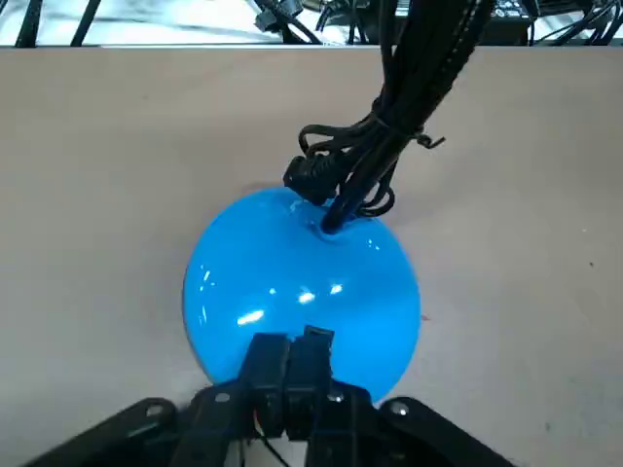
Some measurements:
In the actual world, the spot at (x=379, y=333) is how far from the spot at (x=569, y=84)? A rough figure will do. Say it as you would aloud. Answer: fifteen inches
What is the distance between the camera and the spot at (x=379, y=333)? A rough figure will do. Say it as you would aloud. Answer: nine inches
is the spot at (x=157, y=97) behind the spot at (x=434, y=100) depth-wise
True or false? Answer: true
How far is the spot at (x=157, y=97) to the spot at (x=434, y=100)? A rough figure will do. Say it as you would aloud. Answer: eight inches
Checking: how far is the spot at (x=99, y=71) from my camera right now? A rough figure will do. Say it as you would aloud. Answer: ten inches
